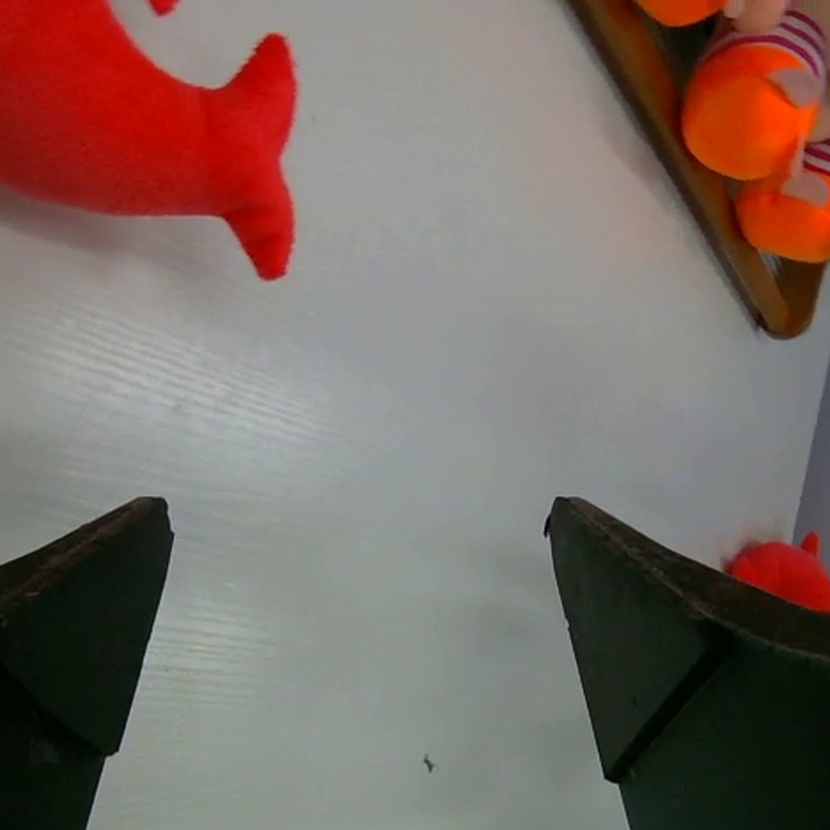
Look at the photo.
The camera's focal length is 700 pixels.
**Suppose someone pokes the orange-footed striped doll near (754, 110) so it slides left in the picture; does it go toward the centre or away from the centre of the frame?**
toward the centre

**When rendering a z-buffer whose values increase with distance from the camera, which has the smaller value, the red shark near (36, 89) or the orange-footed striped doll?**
the red shark

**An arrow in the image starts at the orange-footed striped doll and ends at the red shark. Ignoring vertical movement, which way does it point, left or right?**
left

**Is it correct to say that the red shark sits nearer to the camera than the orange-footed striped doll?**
yes

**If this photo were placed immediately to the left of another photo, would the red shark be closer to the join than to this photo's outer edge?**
no

